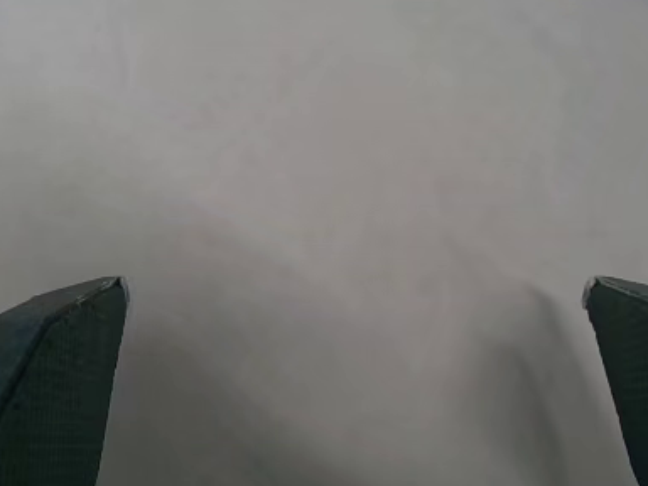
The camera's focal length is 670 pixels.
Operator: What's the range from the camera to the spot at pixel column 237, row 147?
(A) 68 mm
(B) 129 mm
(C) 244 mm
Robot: (B)
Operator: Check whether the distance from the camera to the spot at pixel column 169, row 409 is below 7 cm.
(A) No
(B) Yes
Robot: (A)
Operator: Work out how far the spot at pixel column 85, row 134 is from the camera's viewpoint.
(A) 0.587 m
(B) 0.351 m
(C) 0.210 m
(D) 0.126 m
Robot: (D)
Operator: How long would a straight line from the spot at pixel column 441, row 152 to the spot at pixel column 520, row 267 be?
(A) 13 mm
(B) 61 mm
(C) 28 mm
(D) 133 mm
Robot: (C)
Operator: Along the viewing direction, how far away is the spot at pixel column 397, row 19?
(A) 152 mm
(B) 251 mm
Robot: (A)
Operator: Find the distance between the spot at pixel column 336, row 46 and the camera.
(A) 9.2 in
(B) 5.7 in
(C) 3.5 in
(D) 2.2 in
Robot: (B)
